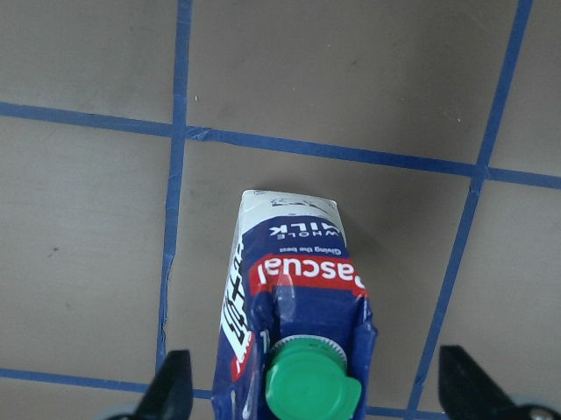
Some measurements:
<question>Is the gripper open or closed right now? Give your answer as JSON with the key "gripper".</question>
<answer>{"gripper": "open"}</answer>
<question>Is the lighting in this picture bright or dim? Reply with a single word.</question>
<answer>Dim</answer>
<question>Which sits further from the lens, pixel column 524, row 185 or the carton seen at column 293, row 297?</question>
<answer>Pixel column 524, row 185.</answer>
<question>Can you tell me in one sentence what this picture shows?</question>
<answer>A dark blue, red and white carton with a green cap sits on a grayish surface marked with a grid of blue lines, with dark gripper fingertips at the bottom edge.</answer>
